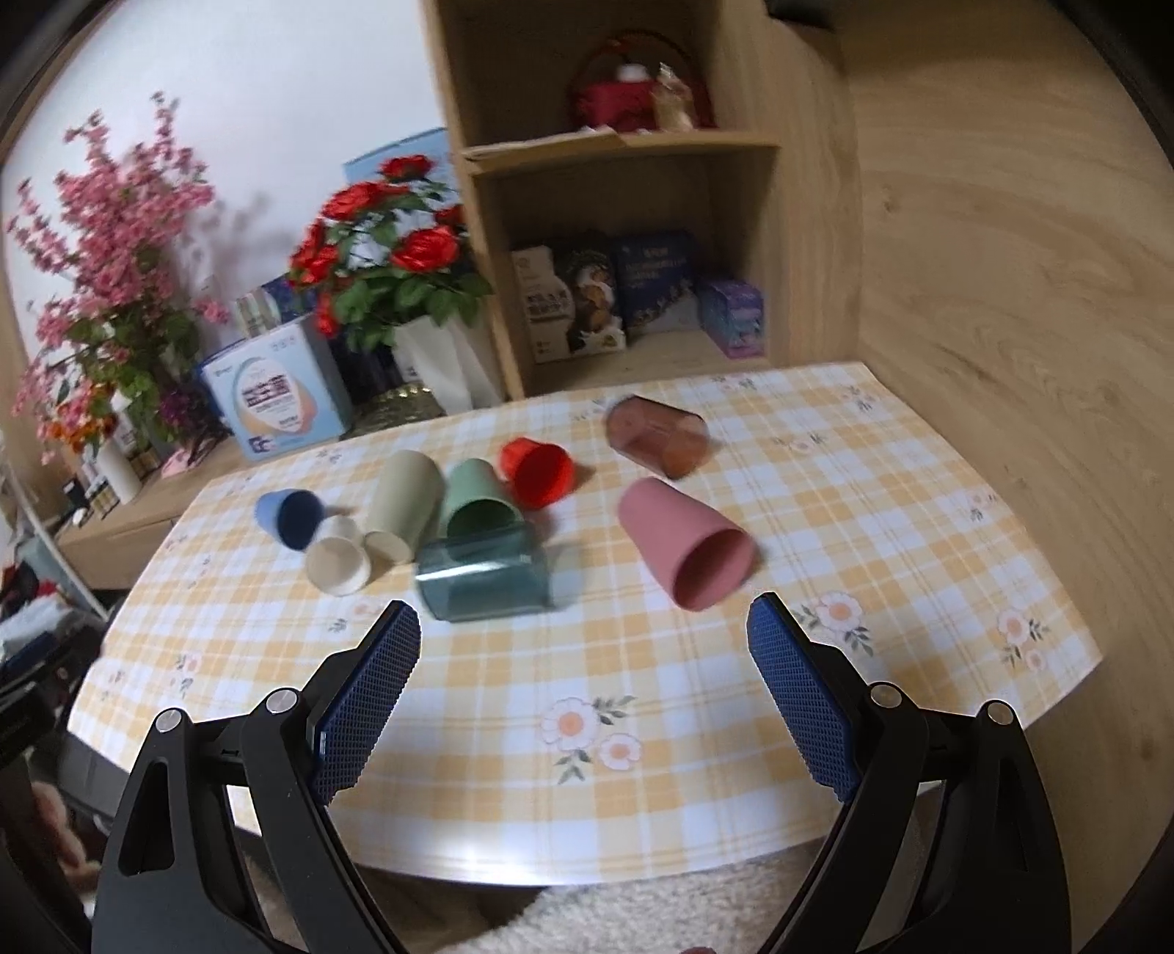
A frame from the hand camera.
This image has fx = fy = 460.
**Question:** Where along the depth axis is the white cup at (x=336, y=558), counting from the camera? In inches, please. Format: JSON
**Answer:** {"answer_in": 15.3}

**Question:** How long is the pink cup at (x=690, y=541) from one end to the other? In inches, please. Format: JSON
**Answer:** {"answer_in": 4.6}

**Question:** Which is at a greater distance from the camera, the blue cup at (x=287, y=514) or the pink cup at (x=690, y=541)? Format: JSON
**Answer:** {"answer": "blue cup"}

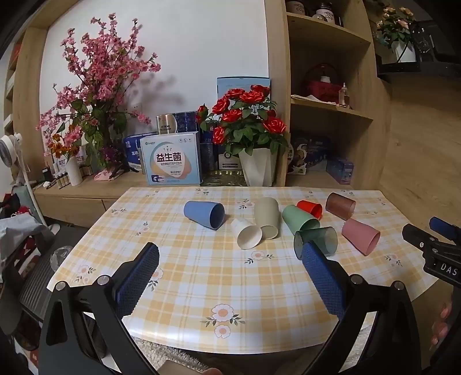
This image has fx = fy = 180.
**Question:** Where along the depth axis is the green cup at (x=296, y=219), counting from the camera? In inches, please. Format: JSON
**Answer:** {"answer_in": 16.8}

**Question:** How long is the blue cup at (x=209, y=214) from one end to the other? In inches, please. Format: JSON
**Answer:** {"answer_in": 4.8}

**Question:** Which is at a greater distance from the camera, the pink cup at (x=360, y=234) or the light-blue box at (x=172, y=156)? Format: JSON
**Answer:** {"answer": "light-blue box"}

